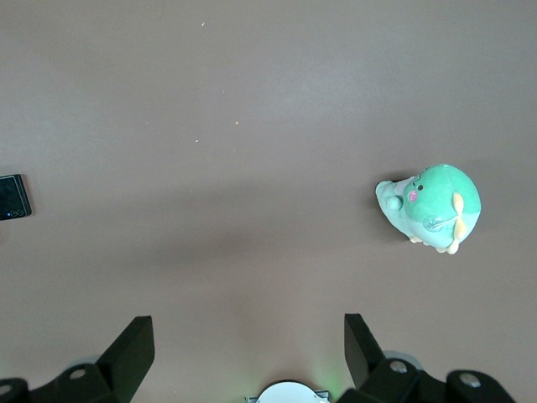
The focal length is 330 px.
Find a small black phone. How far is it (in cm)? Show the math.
Position in the image: (14, 197)
Edges: (15, 175), (15, 217)
Span in the image = 217 − 175 = 42 px
Physical span ≈ 8.5 cm
Depth = focal length × physical span / span in the image = 330 × 8.5 / 42 = 66.8 cm
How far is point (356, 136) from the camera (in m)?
0.601
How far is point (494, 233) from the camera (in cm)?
63.6
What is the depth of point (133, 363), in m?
0.128
